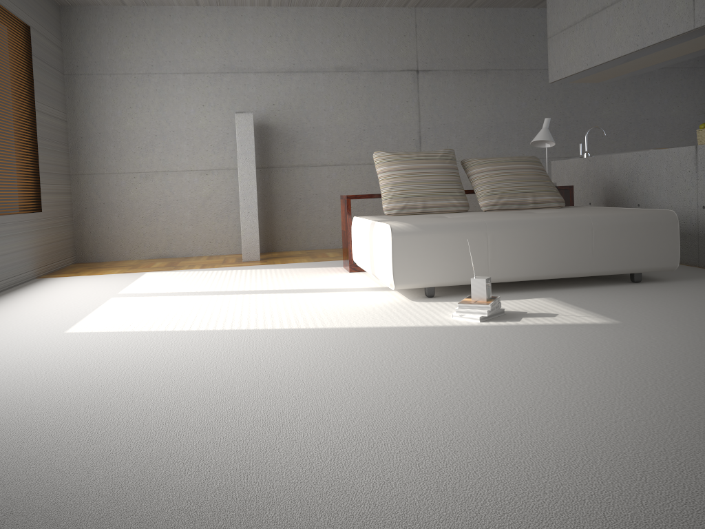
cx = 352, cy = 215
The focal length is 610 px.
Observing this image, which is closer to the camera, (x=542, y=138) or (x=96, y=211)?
(x=542, y=138)

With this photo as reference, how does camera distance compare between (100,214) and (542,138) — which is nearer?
(542,138)

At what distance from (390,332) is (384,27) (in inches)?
225

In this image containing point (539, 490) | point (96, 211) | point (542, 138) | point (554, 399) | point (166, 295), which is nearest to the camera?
point (539, 490)

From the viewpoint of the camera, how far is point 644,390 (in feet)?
7.21

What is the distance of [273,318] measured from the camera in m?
3.72

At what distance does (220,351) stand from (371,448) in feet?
4.51

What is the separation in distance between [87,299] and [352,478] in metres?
3.71

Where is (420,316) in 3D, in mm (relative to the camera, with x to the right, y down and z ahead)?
(401, 595, 3599)

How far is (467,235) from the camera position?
4.12 meters

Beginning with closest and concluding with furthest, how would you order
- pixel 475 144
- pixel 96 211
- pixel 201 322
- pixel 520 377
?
pixel 520 377 → pixel 201 322 → pixel 96 211 → pixel 475 144

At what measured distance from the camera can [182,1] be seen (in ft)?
24.3

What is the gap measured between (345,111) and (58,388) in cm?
596

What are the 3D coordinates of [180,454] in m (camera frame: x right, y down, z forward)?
(-0.51, 0.71, 1.81)

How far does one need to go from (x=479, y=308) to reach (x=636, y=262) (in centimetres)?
161

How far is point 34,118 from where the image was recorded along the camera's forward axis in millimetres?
6535

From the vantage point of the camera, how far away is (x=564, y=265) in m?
4.24

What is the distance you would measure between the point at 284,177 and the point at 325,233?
2.95 feet

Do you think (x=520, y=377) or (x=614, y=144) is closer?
(x=520, y=377)

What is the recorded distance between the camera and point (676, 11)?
17.0 ft

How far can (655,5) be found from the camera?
545 cm

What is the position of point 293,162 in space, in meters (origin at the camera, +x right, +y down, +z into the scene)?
(-0.76, -0.69, 7.89)

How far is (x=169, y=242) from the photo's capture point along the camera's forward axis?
25.2ft
